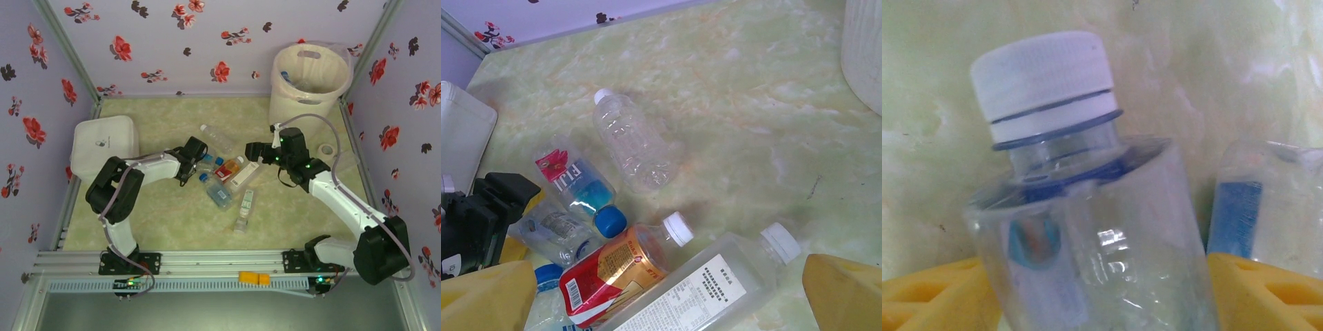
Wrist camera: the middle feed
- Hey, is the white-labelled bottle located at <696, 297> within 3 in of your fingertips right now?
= Nope
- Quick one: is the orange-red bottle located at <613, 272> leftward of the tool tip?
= Yep
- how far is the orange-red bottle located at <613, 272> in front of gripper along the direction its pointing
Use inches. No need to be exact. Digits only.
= 4
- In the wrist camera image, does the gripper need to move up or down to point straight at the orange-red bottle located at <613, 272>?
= down
